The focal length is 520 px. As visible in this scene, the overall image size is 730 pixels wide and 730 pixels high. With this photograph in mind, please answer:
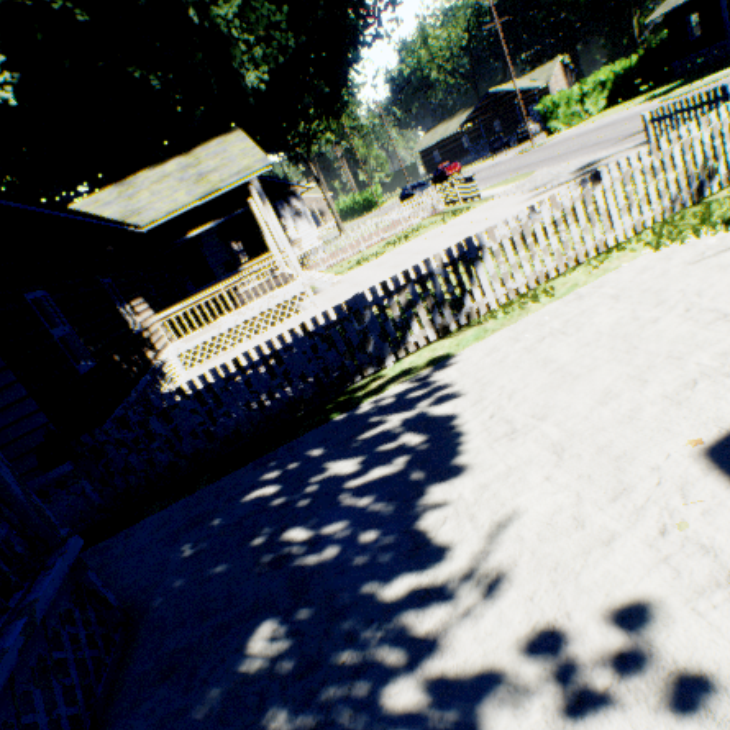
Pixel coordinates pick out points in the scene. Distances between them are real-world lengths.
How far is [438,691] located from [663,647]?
48.3 inches

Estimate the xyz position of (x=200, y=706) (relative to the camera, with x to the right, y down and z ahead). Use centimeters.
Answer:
(-117, 245, 353)

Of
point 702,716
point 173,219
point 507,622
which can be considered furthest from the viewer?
point 173,219

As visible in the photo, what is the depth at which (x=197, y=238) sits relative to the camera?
29.8 m

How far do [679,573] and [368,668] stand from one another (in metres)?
1.97

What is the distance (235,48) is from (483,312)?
16.9 meters

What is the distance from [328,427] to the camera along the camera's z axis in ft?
24.4

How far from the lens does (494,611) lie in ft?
10.4

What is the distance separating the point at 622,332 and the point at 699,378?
5.21 feet

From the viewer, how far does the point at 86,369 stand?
390 inches

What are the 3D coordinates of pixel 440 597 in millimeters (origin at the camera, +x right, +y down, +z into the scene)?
(527, 1633, 3483)

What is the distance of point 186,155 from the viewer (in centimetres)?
2075

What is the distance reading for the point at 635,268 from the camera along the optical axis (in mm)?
7796

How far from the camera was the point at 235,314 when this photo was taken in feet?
57.6

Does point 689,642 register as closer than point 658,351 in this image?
Yes

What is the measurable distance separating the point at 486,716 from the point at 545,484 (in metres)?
1.96

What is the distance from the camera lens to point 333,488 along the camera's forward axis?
18.6ft

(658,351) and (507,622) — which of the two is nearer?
(507,622)

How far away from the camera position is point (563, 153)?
28.6 meters

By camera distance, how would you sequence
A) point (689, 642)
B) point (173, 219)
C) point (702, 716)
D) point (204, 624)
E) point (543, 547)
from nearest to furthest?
point (702, 716) → point (689, 642) → point (543, 547) → point (204, 624) → point (173, 219)

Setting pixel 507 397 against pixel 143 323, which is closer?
pixel 507 397

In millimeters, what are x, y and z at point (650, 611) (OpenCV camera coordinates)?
(1568, 1359, 2713)

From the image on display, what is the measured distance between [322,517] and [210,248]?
1085 inches
